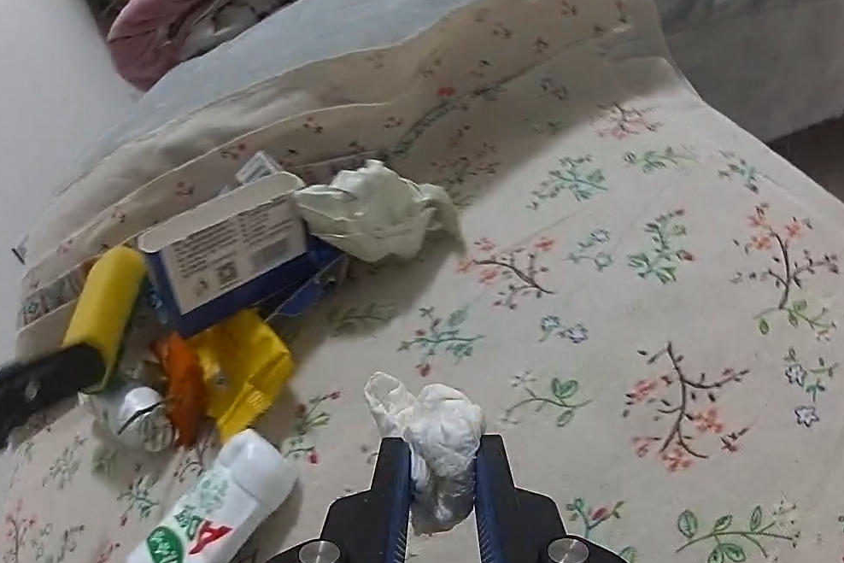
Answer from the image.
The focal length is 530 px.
Using the white bottle as the anchor, which vertical direction in the image is the white tissue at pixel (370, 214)? Answer up or down.

up

To bring the white tissue to the floral cloth at pixel (730, 383), should the robot move it toward the left or the right side of the image?

right

Left or right: which way does the white bottle travel to reach the floral cloth at pixel (730, 383) in this shot?

right

Can you confirm whether the white tissue is wider than 10 cm?

no

in the photo, does the white bottle have to go down or up to get to the floral cloth at pixel (730, 383)?

up

